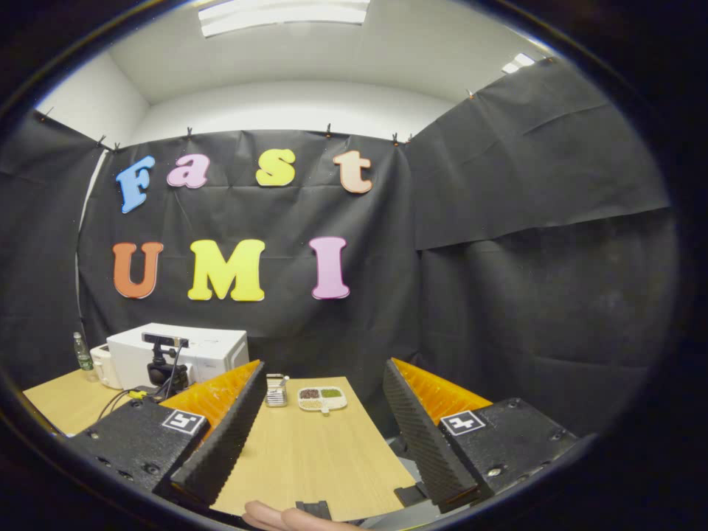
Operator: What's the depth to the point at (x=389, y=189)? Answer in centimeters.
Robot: About 110.5 cm.
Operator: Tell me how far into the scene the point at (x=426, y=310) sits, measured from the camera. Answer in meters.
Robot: Roughly 0.990 m from the viewpoint.
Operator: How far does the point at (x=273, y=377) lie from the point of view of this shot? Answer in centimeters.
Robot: Somewhere near 72.6 cm.
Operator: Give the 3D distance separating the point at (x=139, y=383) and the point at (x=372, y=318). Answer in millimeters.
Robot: About 960 mm.
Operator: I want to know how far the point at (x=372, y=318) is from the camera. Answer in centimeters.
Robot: Maybe 102.8 cm.
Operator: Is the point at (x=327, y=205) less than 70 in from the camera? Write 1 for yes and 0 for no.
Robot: 1
